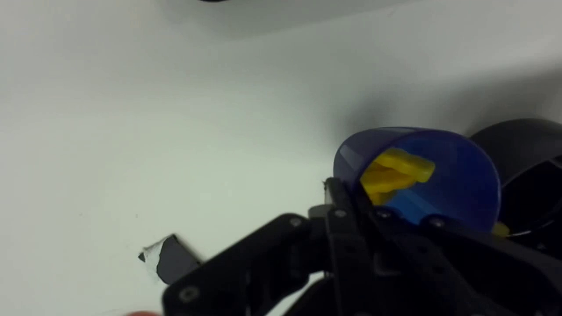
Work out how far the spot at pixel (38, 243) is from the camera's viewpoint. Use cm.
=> 36.5 cm.
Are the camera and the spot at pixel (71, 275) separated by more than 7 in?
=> Yes.
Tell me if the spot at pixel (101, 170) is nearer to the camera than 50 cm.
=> Yes.
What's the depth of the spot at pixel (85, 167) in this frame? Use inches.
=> 12.5 in.
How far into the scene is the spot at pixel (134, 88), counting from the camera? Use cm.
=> 27.9 cm.
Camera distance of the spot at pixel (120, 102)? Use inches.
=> 11.3 in.
